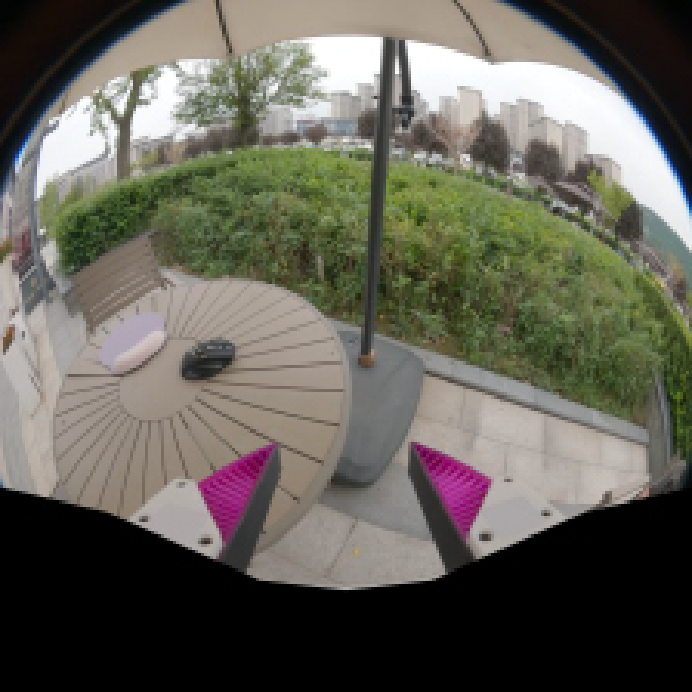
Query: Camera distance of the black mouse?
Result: Roughly 19.1 inches from the viewpoint.
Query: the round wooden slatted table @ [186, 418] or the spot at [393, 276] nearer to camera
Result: The round wooden slatted table @ [186, 418], it seems.
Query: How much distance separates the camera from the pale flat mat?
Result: It's about 21.0 inches away.
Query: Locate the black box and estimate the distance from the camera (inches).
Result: The camera can't see the black box from here.
